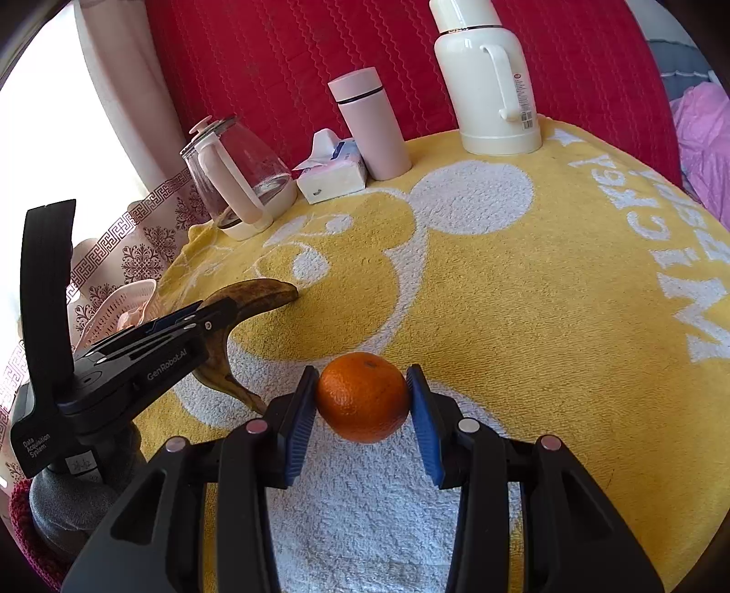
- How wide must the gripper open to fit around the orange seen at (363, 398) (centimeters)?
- around 3.5 cm
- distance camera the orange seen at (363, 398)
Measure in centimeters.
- around 9.8 cm
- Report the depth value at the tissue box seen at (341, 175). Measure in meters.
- around 0.353 m
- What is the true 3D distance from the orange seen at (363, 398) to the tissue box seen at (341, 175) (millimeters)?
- around 328 mm
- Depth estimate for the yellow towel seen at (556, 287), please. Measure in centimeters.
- around 15.1 cm
